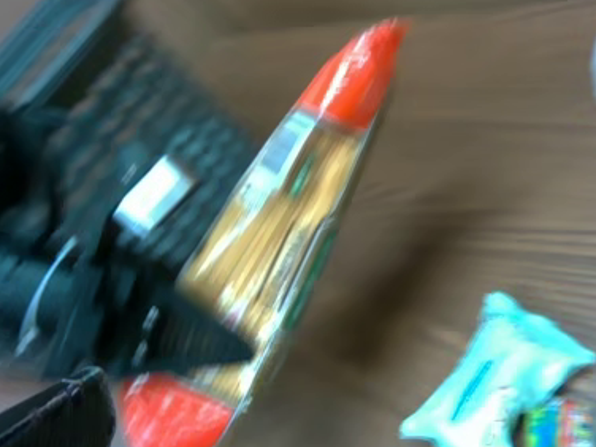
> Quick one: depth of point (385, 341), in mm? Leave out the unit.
450
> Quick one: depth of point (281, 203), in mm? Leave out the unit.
309
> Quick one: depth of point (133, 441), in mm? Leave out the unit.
319
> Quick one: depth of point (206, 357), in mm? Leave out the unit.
317
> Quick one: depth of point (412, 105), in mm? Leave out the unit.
574
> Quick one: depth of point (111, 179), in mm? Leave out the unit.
537
